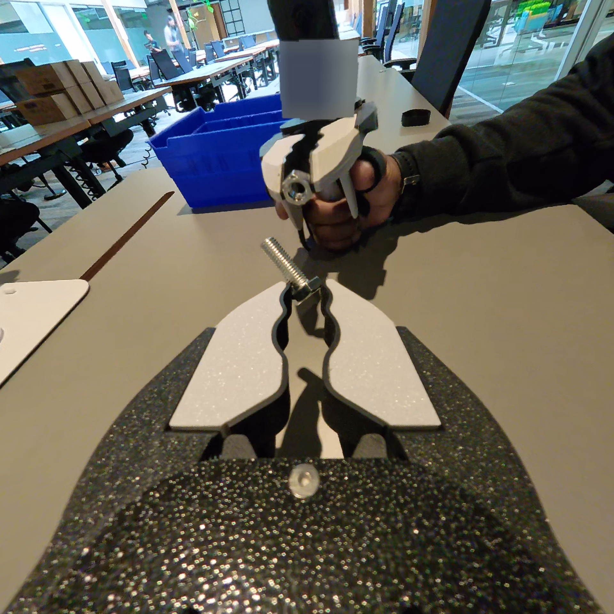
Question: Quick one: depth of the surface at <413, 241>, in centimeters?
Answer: 28.8 cm

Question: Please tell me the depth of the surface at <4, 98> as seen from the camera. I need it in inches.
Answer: 174.3 in

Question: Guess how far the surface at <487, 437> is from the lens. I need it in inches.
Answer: 2.4 in

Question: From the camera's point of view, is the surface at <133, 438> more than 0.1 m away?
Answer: no

